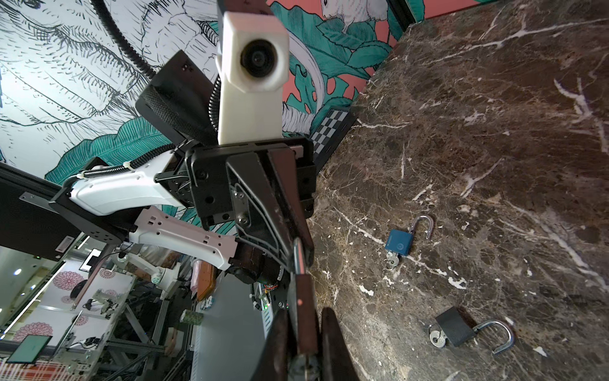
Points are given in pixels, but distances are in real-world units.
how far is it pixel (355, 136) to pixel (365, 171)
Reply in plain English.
In the real scene, pixel (355, 136) and pixel (365, 171) are separated by 146 mm, point to point.
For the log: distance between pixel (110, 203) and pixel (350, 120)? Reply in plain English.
The actual distance between pixel (110, 203) and pixel (350, 120) is close to 582 mm.
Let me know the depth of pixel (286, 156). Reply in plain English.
Looking through the camera, pixel (286, 156) is about 154 mm away.
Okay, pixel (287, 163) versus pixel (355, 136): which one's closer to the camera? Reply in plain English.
Pixel (287, 163) and pixel (355, 136) differ in depth, and the closer of them is pixel (287, 163).
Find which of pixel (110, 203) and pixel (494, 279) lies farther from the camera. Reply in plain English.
Depth comparison of pixel (110, 203) and pixel (494, 279): the farther is pixel (110, 203).
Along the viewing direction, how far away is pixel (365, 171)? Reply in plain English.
Pixel (365, 171) is at a depth of 504 mm.
